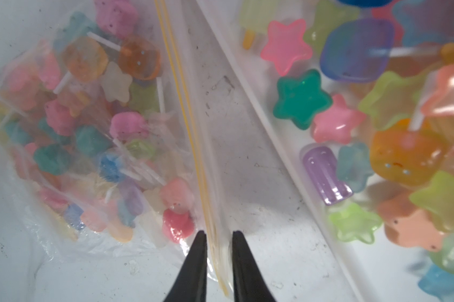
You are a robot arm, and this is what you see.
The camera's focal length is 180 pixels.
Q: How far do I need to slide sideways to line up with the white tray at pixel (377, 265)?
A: 8.2 cm to the right
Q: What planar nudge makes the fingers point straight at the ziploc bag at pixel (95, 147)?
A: 8.5 cm to the left; 2.8 cm up
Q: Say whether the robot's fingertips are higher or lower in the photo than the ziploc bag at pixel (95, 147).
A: lower
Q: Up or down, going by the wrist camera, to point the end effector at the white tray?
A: down
